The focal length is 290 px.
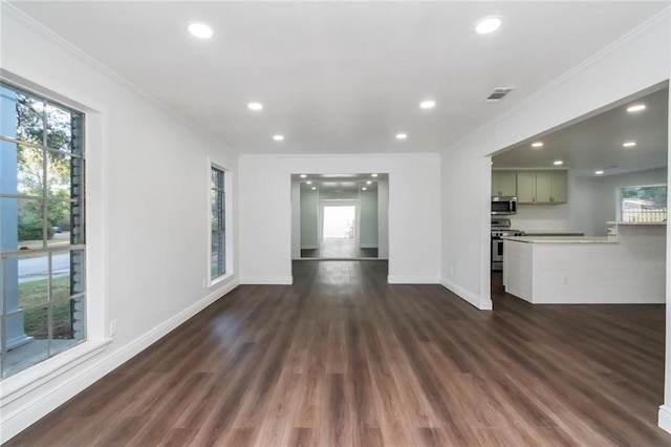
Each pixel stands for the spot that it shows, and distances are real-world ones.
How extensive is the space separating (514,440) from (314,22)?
9.23 feet

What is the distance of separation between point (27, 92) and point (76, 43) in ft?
1.56

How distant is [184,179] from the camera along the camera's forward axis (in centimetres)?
378

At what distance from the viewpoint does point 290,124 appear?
3.83 metres

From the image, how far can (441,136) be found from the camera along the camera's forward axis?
14.9 feet

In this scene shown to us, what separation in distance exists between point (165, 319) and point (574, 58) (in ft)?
15.1

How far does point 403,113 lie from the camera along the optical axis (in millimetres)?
3443

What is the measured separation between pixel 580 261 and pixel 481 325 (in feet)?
7.29

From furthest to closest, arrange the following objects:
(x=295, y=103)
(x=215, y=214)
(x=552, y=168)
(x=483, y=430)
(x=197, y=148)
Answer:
(x=552, y=168), (x=215, y=214), (x=197, y=148), (x=295, y=103), (x=483, y=430)

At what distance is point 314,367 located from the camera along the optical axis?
101 inches

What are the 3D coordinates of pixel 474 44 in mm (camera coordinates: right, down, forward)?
(979, -1259, 2059)

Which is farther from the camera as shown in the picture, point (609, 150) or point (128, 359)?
point (609, 150)

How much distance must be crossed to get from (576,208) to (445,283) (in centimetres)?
513

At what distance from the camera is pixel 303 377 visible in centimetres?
242

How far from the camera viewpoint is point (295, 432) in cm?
180

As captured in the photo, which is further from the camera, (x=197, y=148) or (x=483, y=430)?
(x=197, y=148)

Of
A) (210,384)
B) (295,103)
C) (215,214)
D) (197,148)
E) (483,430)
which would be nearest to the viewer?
(483,430)

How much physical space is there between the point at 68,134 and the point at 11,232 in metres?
0.90

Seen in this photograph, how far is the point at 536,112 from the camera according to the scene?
9.82 ft

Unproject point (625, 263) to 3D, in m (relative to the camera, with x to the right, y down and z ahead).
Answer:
(4.41, 0.61, 4.45)

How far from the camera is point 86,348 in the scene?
2314 mm

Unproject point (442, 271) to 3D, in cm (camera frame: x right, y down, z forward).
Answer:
(209, 93, 570)

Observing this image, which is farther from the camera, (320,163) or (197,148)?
(320,163)
